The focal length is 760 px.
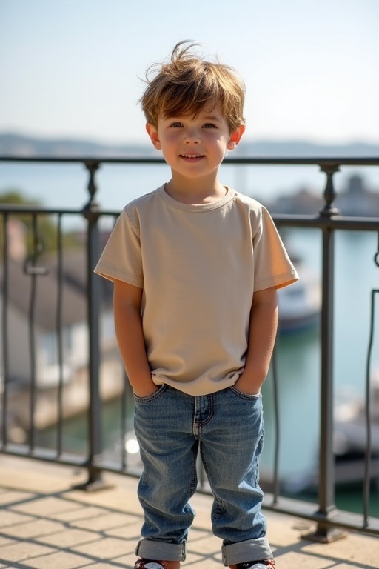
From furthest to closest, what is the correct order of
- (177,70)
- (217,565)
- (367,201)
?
(367,201)
(217,565)
(177,70)

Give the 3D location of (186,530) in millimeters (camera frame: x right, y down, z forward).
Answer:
(-8, 594, 1850)

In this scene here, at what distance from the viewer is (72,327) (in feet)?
161

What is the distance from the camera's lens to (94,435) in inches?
118

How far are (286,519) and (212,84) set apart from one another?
170 cm

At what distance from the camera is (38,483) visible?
304cm

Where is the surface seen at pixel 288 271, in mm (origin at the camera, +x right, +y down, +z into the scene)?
(230, -30, 1774)

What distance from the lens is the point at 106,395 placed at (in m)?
51.0

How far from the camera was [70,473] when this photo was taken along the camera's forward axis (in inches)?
130

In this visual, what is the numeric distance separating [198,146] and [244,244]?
9.7 inches

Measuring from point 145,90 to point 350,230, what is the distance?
913mm

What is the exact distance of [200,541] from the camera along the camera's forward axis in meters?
2.47

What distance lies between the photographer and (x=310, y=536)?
8.14 feet

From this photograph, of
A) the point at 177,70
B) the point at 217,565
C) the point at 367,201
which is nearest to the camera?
the point at 177,70

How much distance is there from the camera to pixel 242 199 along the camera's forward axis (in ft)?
5.74

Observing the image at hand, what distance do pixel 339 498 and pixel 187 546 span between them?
33.8 m

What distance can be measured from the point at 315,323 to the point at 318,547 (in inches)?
2634

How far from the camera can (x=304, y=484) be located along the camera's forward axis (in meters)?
39.4

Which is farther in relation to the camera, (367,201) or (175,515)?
(367,201)

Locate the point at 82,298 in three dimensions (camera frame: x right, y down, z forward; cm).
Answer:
(-716, 97, 5112)

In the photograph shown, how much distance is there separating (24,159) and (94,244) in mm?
462

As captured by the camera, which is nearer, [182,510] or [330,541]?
[182,510]

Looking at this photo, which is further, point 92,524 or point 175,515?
point 92,524
